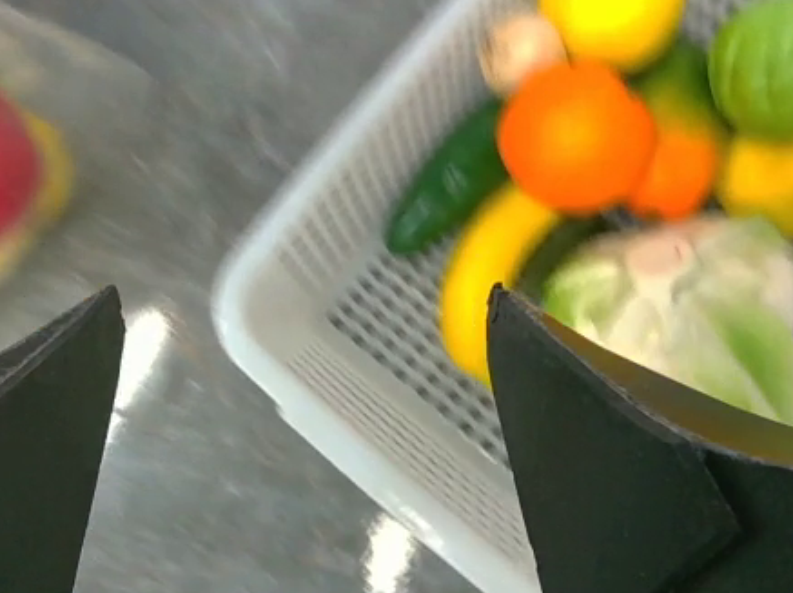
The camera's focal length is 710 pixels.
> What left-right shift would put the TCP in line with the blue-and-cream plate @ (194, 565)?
I don't see a blue-and-cream plate.
